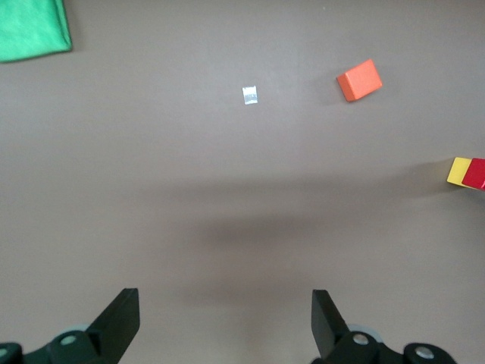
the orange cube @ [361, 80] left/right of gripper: Right
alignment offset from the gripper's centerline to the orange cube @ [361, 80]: 0.20 meters to the right, 0.21 meters up
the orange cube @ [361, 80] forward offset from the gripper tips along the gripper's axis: 0.34 meters
